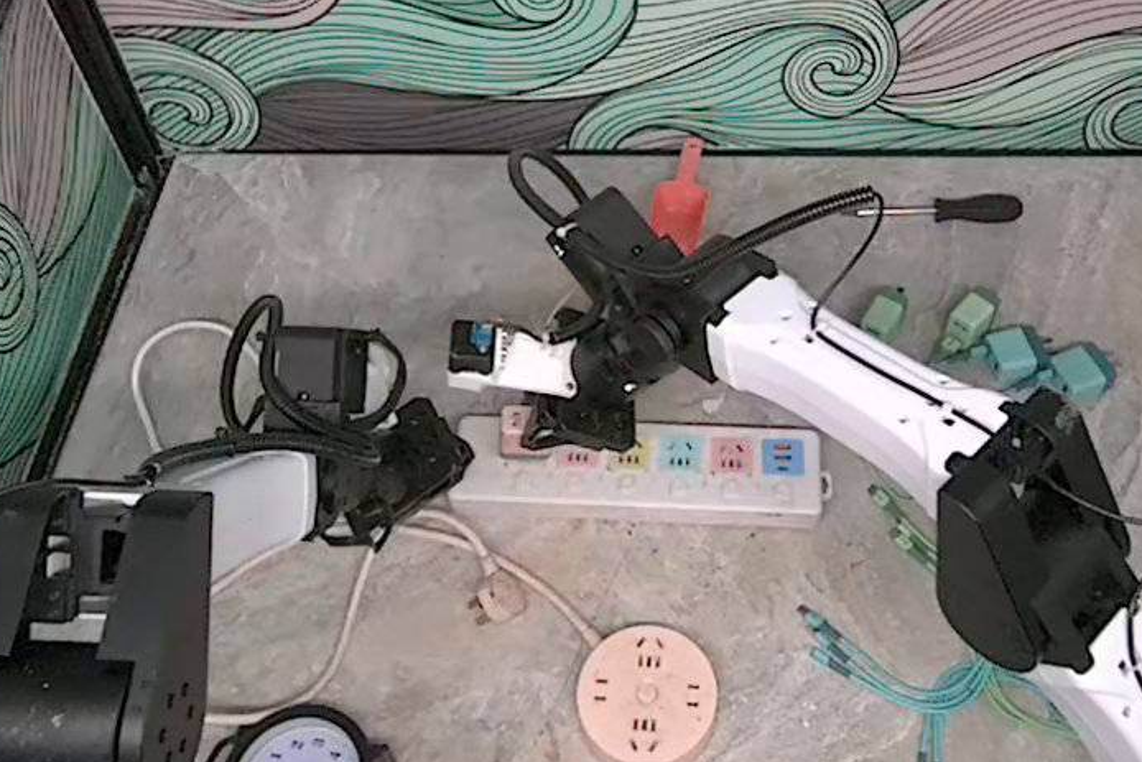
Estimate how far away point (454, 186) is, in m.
1.215
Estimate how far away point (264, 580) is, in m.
0.936
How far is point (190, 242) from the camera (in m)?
1.167
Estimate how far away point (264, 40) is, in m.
1.167
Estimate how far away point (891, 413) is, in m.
0.636
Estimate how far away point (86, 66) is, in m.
1.147
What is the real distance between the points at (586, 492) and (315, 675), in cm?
24.2
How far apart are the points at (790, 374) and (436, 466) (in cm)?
31.8
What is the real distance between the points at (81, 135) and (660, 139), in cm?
56.9
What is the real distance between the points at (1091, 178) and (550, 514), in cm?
65.8
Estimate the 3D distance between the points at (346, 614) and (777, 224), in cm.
49.0
